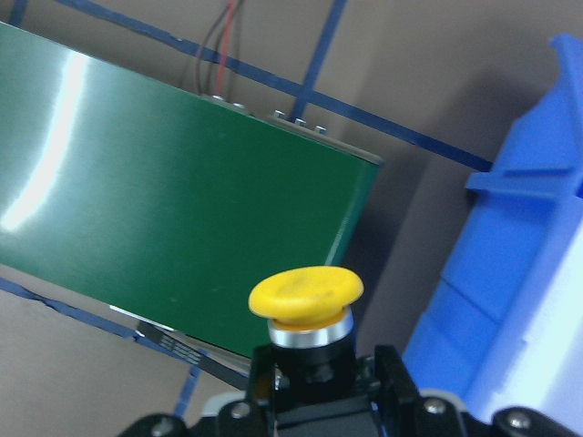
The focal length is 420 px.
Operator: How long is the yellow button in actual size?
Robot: About 4.2 cm
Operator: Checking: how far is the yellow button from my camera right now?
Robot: About 14.8 cm
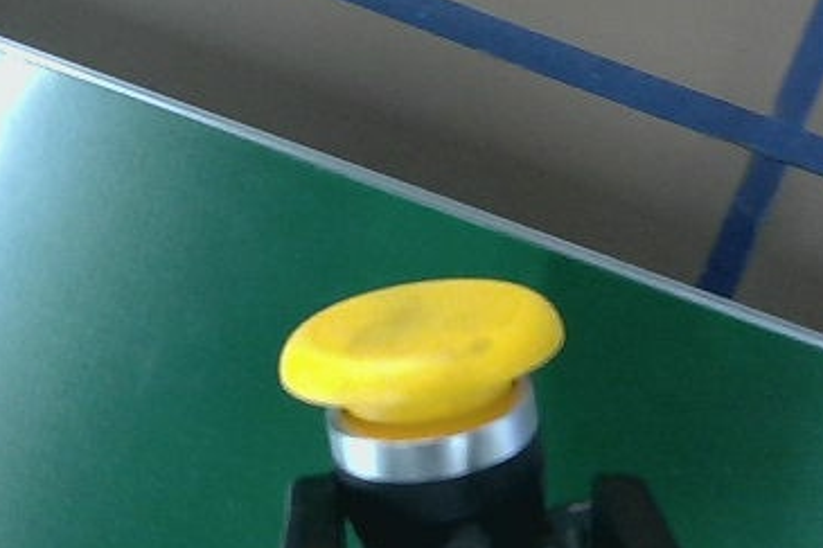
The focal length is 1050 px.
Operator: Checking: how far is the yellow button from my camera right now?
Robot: About 14.7 cm
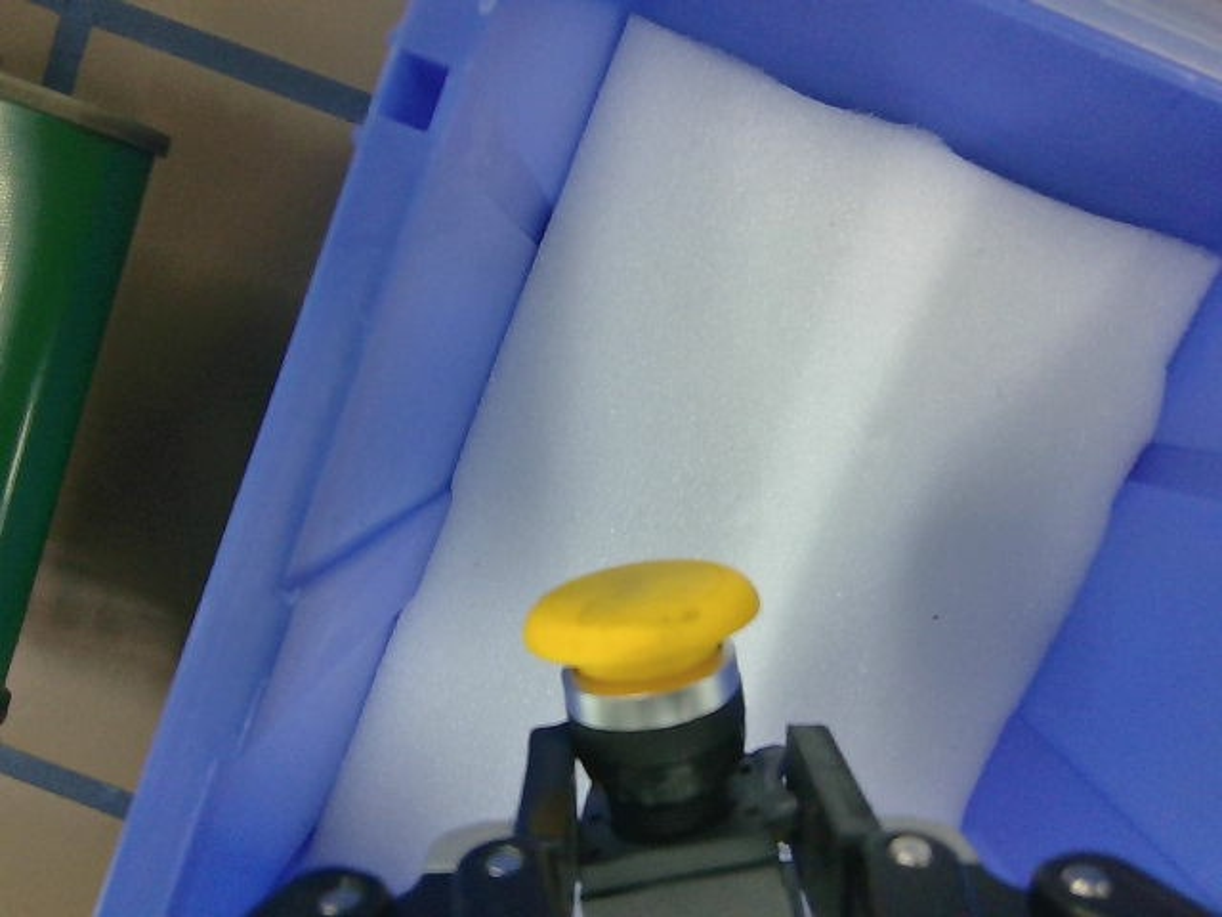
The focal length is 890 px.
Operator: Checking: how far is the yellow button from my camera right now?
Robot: About 14.6 cm
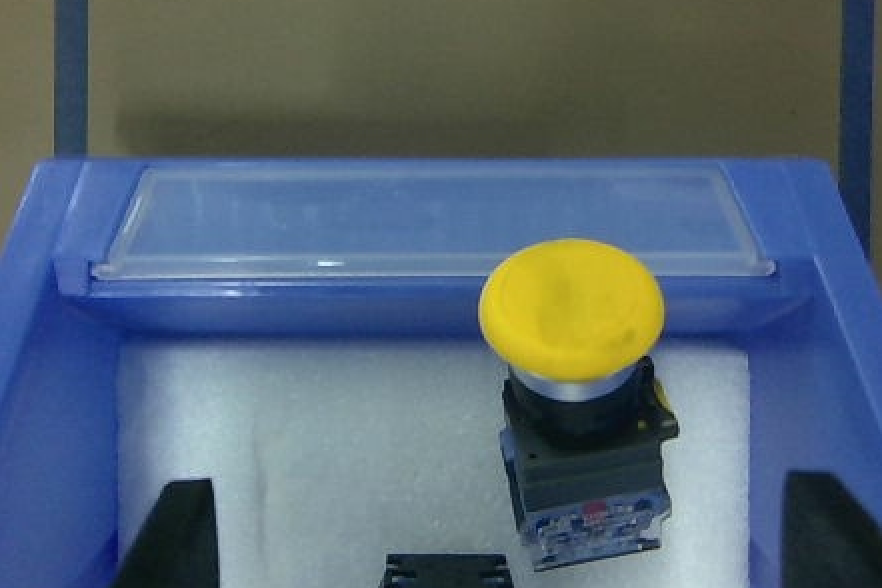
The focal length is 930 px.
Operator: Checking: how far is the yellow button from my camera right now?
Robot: About 19.4 cm
